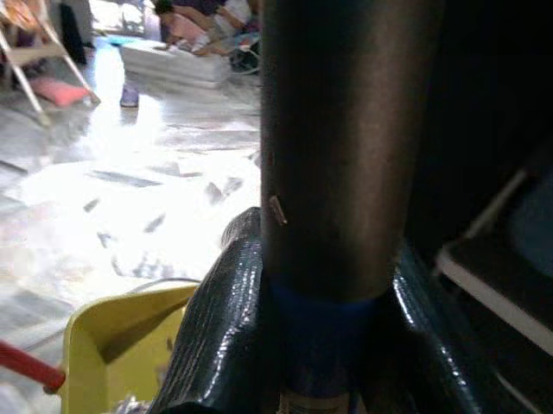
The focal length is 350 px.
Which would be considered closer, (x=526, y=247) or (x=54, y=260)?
(x=526, y=247)

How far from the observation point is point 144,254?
1.182 meters

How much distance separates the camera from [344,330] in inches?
2.42

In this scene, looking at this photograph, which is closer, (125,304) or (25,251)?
(125,304)

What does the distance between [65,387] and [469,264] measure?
31.78 inches

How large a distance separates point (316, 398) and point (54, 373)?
45.4 centimetres

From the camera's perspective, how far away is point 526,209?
0.868m

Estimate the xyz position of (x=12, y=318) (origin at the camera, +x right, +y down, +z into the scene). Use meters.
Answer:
(-0.697, 0.309, 0.918)

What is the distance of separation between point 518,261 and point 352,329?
98.0 centimetres

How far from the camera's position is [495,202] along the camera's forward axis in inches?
36.20

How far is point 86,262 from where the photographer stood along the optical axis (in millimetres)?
1111

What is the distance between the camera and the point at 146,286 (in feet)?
3.515

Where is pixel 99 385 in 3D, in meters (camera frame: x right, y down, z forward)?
(-0.246, 0.255, 0.481)

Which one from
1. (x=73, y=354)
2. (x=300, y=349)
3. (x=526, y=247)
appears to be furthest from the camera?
(x=526, y=247)

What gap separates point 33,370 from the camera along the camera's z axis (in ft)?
1.248

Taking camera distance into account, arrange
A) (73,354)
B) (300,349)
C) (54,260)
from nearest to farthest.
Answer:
(300,349) < (73,354) < (54,260)

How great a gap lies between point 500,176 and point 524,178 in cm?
6.1

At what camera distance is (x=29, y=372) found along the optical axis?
37.8cm

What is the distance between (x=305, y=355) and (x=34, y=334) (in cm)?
108.5

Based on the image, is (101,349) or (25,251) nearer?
(101,349)

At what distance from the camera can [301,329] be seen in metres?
0.062

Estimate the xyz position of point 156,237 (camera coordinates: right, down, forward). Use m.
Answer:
(-0.440, 0.131, 1.266)

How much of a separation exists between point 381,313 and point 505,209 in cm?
102.5
